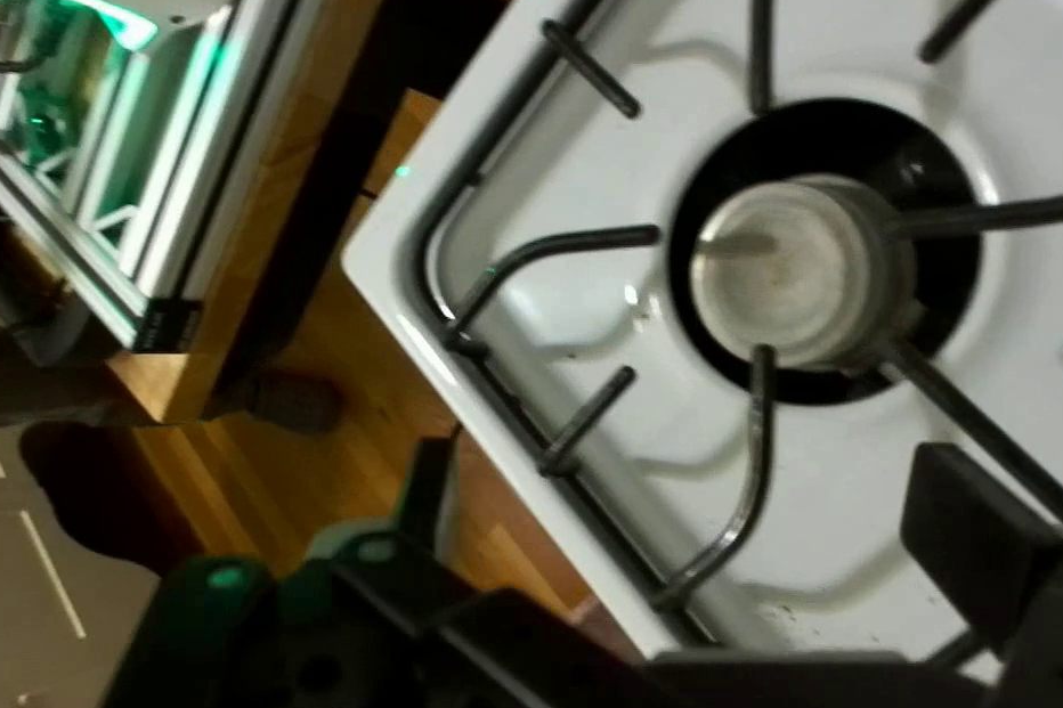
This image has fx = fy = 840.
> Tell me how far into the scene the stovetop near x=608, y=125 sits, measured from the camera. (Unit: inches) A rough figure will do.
13 in or so.
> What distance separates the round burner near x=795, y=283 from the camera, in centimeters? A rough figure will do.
It's 27 cm away.
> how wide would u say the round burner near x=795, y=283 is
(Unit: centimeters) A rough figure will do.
My estimate is 10 cm.
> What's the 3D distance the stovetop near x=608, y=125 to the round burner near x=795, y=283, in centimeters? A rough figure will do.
10 cm or so.
